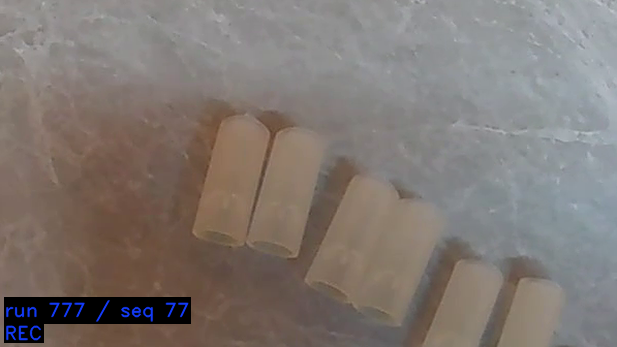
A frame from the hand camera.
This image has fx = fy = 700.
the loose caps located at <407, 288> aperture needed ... 0.7 inches
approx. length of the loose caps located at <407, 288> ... 1.5 inches
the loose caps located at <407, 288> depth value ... 8.0 inches
